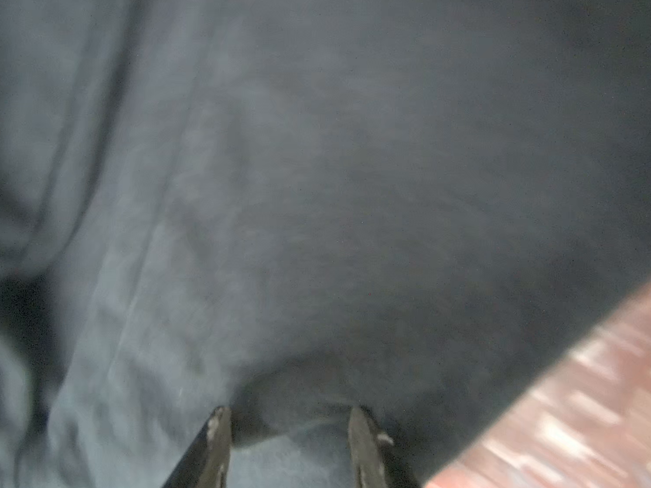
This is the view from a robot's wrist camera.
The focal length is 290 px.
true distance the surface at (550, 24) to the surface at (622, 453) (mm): 104
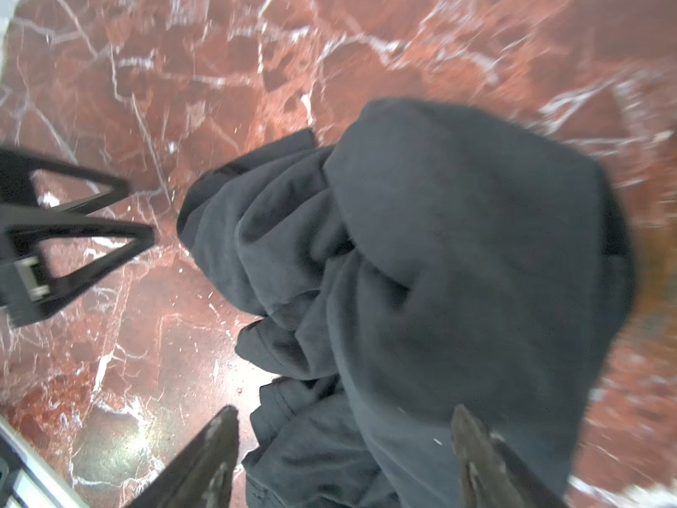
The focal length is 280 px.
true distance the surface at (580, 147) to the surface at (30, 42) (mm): 658
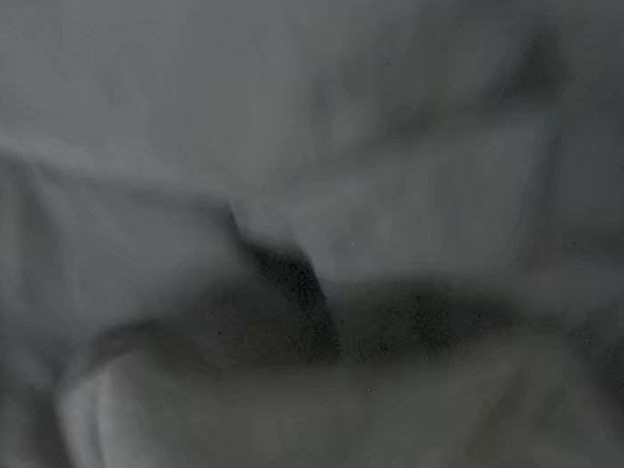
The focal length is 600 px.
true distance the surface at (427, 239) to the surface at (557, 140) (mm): 31
